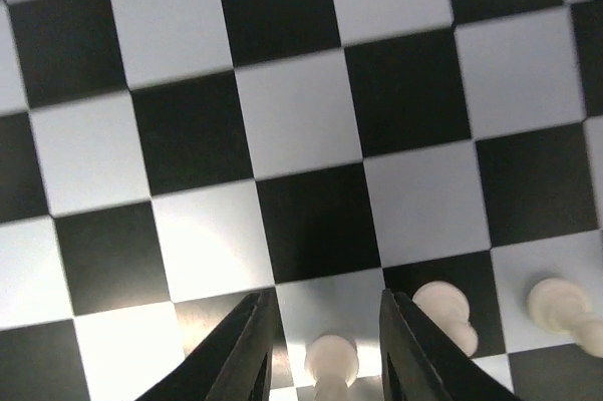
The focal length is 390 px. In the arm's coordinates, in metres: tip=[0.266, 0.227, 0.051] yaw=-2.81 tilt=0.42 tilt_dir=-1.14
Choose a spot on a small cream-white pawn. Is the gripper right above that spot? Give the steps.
Small cream-white pawn: at (558, 305)
Spot straight below the gripper: (328, 292)
Gap right in the image ~ 0.061 m
Gap up in the image ~ 0.000 m
Image right, in the arm's axes = (cos(yaw), sin(yaw)) = (cos(-2.81), sin(-2.81)) = (-0.946, -0.326)
Image up, in the arm's axes = (-sin(yaw), cos(yaw)) = (0.326, -0.946)
Move = gap right * image right + gap up * image up = 0.061 * (-0.946, -0.326) + 0.000 * (0.326, -0.946) = (-0.058, -0.020) m
New position = tip + move = (0.266, 0.227) + (-0.058, -0.020) = (0.208, 0.207) m
Length of the move = sqrt((-0.058)**2 + (-0.020)**2) = 0.061 m
Lined up (within 0.02 m)? 0.061 >= 0.02, so no
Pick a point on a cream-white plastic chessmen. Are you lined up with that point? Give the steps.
Cream-white plastic chessmen: at (331, 363)
Spot straight below the gripper: (328, 292)
Gap right in the image ~ 0.001 m
Gap up in the image ~ -0.017 m
Image right, in the arm's axes = (cos(yaw), sin(yaw)) = (cos(-2.81), sin(-2.81)) = (-0.946, -0.326)
Image up, in the arm's axes = (-sin(yaw), cos(yaw)) = (0.326, -0.946)
Move = gap right * image right + gap up * image up = 0.001 * (-0.946, -0.326) + (-0.017) * (0.326, -0.946) = (-0.006, 0.016) m
New position = tip + move = (0.266, 0.227) + (-0.006, 0.016) = (0.260, 0.243) m
Length of the move = sqrt((-0.006)**2 + 0.016**2) = 0.017 m
Lined up (within 0.02 m)? 0.017 < 0.02, so yes
